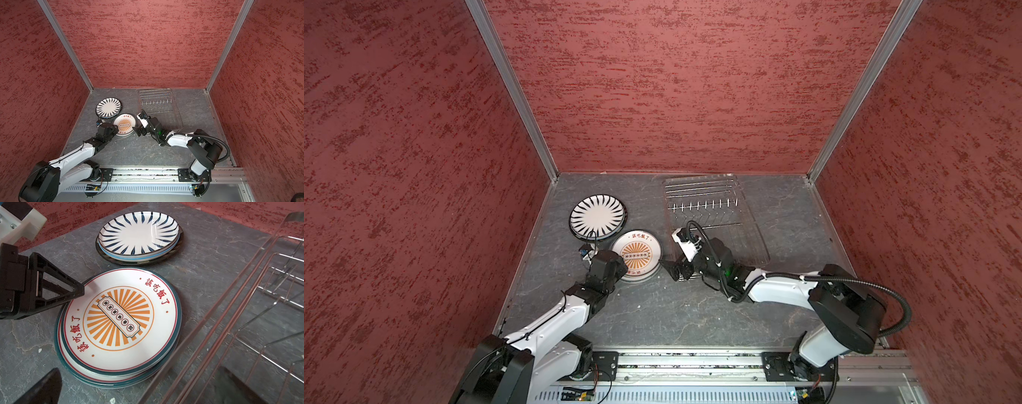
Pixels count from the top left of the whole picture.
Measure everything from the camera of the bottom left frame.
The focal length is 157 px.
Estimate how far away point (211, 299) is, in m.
0.287
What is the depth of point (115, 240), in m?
0.397
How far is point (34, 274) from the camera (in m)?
0.182
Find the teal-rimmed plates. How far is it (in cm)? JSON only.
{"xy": [108, 384], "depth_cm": 18.6}
